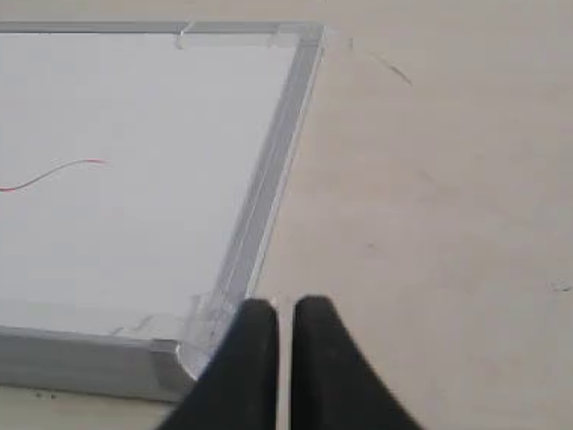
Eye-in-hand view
- Which is more close to camera, the surface at (248,402) or the surface at (189,70)?
A) the surface at (248,402)
B) the surface at (189,70)
- A
- Which is more close to camera, the surface at (558,374) or the surface at (18,41)?
A) the surface at (558,374)
B) the surface at (18,41)
- A
- Which is more close to camera, the surface at (150,29) or the surface at (326,225)?
A) the surface at (326,225)
B) the surface at (150,29)
- A
- How far away from the viewer does the surface at (324,11) sit?
A) 54.8 centimetres
B) 35.8 centimetres
- A
- Using depth, how far is the surface at (324,11) from the surface at (326,225)?
A) 23.4 centimetres
B) 45.0 centimetres
C) 86.7 centimetres
D) 166.9 centimetres
- A
